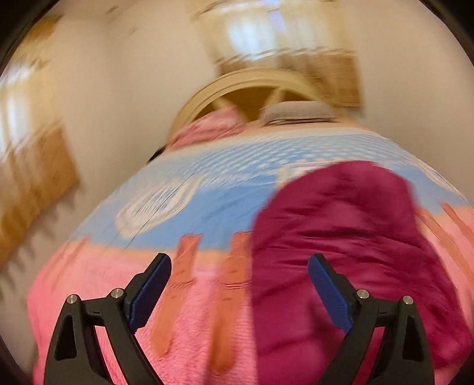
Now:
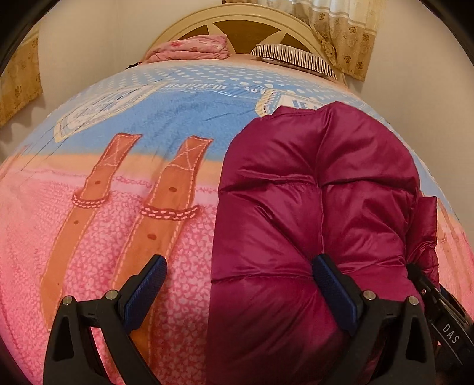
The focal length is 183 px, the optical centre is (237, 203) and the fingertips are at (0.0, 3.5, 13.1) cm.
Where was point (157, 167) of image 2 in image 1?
[220, 258]
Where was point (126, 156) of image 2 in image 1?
[197, 252]
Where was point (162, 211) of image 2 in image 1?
[232, 284]
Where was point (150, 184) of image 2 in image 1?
[219, 269]
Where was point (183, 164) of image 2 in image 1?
[238, 254]
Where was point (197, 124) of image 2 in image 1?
[239, 219]
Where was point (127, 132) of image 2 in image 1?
[190, 233]
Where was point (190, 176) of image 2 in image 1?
[243, 261]
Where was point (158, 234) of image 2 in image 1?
[232, 297]
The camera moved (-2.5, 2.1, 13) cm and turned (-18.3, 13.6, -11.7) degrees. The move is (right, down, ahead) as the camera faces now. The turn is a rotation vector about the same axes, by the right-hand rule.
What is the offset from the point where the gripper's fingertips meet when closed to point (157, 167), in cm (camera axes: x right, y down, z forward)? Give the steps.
Match in image 1: (220, 258)
Lens distortion: too large to triangulate
Depth by eye ~ 19.2 cm
Right of the camera ~ -9.2 cm
Down from the camera ~ -4.2 cm
Offset = (right, down, depth) - fingertips = (-9.2, -4.2, 19.2) - (0.0, 3.5, 13.1) = (-9.2, -7.7, 6.1) cm
If I closed now, would that point be between the fingertips? no
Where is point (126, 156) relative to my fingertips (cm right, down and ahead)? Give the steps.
Match in image 1: (197, 252)
Lens distortion: too large to triangulate
Depth by eye ~ 19.8 cm
Right of the camera ~ -14.2 cm
Down from the camera ~ -6.1 cm
Offset = (right, down, depth) - fingertips = (-14.2, -6.1, 19.8) - (0.0, 3.5, 13.1) = (-14.2, -9.6, 6.7) cm
If I closed now, would that point be between the fingertips? no
